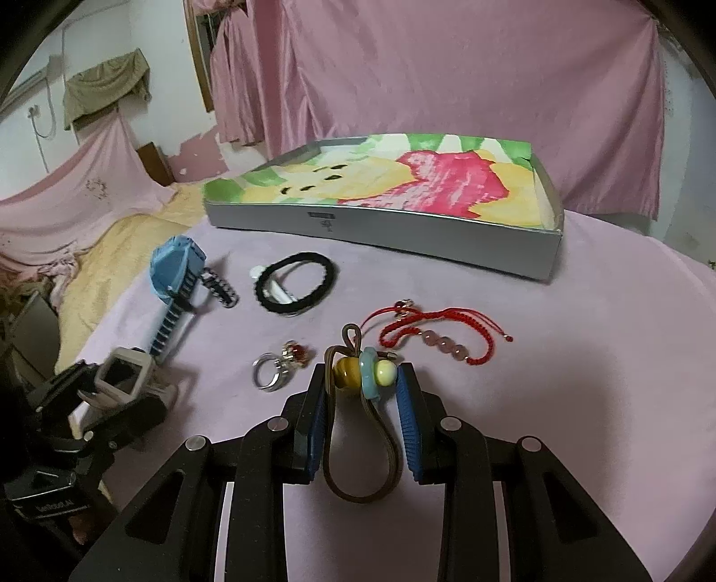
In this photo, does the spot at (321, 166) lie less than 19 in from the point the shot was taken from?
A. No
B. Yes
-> B.
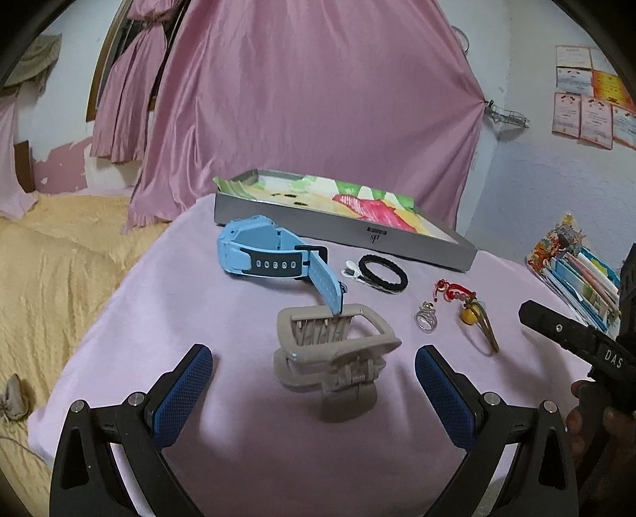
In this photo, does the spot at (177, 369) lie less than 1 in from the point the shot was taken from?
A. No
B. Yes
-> A.
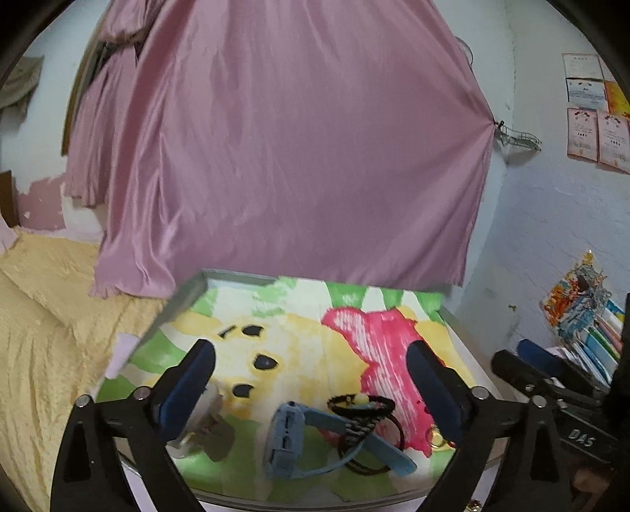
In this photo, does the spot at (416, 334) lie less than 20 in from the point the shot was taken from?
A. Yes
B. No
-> A.
